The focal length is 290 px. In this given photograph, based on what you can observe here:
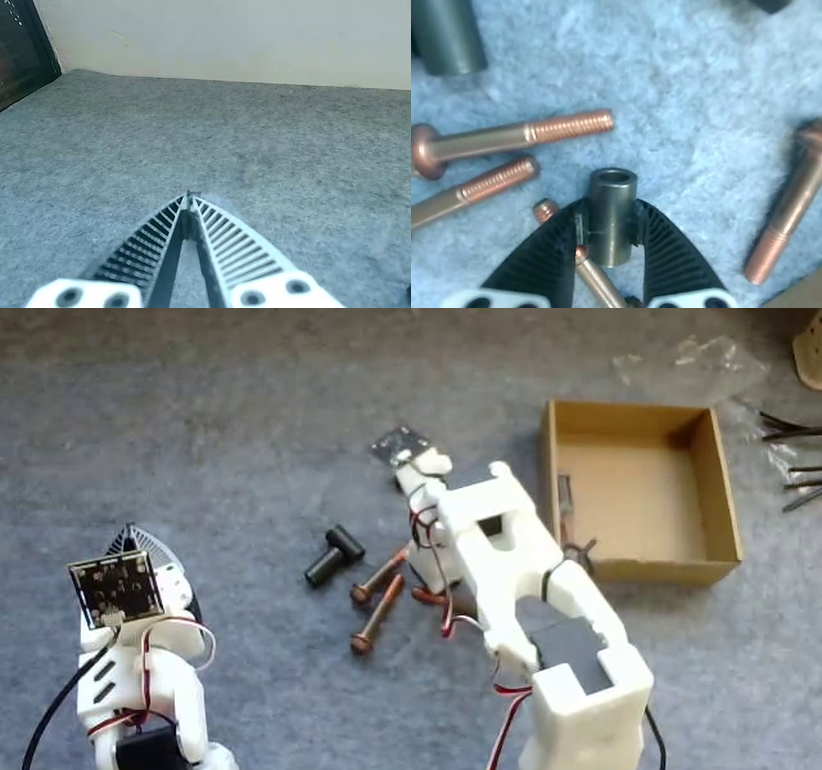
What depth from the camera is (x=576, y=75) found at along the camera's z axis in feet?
0.324

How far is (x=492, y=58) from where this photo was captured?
0.097m

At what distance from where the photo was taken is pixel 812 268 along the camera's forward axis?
0.131 metres

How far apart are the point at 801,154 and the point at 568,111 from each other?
0.087 m

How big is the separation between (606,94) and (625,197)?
0.037 meters

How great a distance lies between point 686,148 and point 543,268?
6.4 cm

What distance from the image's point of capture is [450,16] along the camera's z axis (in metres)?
0.080

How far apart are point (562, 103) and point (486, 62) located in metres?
0.027

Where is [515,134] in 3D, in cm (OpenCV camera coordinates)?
(-3.7, -0.7, 9.9)

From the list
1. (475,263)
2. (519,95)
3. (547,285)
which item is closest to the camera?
(547,285)

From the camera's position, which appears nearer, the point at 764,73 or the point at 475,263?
the point at 764,73

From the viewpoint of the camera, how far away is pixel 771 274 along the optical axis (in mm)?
132

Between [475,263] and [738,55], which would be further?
[475,263]

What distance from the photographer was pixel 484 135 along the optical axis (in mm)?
99

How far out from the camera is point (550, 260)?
8.8 centimetres

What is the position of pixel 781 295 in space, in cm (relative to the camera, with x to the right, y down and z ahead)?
(7.3, 6.6, 13.5)

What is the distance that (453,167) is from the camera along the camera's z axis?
113 millimetres

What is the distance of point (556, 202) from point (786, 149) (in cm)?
9.1

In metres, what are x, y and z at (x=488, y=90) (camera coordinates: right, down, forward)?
(-0.047, -0.022, 0.101)

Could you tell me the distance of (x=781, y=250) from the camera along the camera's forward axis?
117 millimetres

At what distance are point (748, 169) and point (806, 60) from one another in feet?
0.138

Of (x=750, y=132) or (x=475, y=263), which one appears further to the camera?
(x=475, y=263)

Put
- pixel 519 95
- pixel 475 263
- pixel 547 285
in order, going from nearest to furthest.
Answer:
pixel 547 285 → pixel 519 95 → pixel 475 263
